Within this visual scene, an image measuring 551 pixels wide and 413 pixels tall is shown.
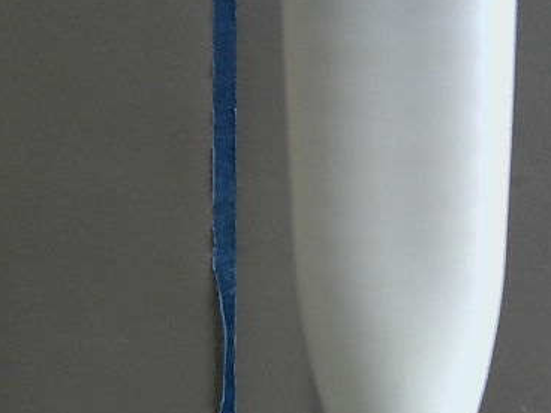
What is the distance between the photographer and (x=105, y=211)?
0.300 metres

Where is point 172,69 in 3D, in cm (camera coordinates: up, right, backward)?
(5.5, -4.1, -28.7)

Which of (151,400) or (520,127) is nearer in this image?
(520,127)

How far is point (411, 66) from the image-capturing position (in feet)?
0.404

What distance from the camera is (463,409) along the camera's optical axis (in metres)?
0.114

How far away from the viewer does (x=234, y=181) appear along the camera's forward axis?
0.286 m

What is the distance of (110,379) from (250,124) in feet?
0.416

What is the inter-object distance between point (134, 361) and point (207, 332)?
0.036m

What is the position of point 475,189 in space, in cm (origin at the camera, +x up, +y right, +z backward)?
(0.3, 3.6, -12.2)

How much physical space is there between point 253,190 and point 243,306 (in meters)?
0.048

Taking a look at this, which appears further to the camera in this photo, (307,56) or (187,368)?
(187,368)

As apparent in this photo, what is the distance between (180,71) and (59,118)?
57 mm

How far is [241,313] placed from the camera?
29.0cm

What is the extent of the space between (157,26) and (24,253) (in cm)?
11.4

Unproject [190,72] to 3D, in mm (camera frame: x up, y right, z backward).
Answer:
(54, -34, -286)

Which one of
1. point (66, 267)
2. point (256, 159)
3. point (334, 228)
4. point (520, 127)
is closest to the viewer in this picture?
point (334, 228)

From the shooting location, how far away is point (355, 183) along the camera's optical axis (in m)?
0.122

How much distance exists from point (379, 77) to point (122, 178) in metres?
0.192

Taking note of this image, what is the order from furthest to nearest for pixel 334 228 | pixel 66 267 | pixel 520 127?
1. pixel 66 267
2. pixel 520 127
3. pixel 334 228

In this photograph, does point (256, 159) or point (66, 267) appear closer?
point (256, 159)

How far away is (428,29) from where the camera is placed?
12.4 centimetres

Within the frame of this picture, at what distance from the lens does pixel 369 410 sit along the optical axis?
112 millimetres

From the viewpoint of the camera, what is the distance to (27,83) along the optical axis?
0.991 feet
